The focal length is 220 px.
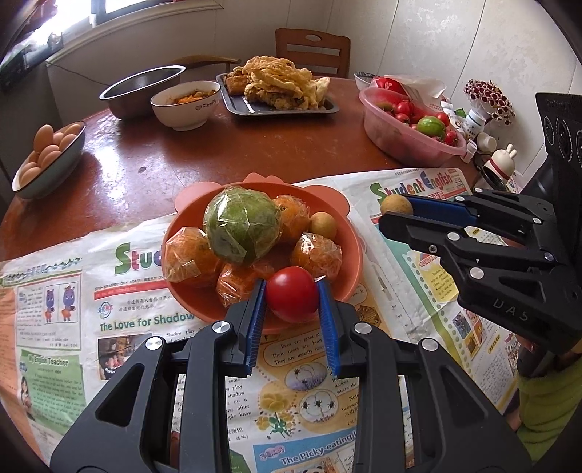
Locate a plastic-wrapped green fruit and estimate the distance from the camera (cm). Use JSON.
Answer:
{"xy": [242, 227], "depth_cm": 11.9}

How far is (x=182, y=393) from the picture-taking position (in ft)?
0.372

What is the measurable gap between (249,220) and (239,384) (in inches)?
4.42

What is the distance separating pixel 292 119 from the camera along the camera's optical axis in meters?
0.347

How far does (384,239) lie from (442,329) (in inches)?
4.40

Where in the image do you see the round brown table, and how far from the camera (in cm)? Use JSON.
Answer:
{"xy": [175, 153], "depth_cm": 26.2}

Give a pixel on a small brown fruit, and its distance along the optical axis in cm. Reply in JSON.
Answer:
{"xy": [323, 226], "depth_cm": 18.1}

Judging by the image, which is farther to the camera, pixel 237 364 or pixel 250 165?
pixel 250 165

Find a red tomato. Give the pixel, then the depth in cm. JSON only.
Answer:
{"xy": [291, 297], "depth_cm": 10.5}

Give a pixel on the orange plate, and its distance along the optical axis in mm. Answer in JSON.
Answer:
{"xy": [355, 269], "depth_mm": 166}

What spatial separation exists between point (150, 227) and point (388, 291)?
230 mm

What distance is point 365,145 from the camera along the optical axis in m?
0.328

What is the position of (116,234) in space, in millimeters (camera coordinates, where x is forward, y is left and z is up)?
(172, 171, -1)

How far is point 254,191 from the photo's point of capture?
0.468ft

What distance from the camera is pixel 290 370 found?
0.138 metres

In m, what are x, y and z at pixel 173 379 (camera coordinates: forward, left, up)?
(0.060, 0.042, -0.053)

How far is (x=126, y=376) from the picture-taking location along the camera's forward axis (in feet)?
0.151

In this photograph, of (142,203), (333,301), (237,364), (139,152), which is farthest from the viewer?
(139,152)

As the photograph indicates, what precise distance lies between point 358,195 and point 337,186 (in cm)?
2.7

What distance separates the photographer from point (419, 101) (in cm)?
35.3

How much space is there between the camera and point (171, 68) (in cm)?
34.1

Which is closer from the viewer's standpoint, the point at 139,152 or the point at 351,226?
the point at 351,226
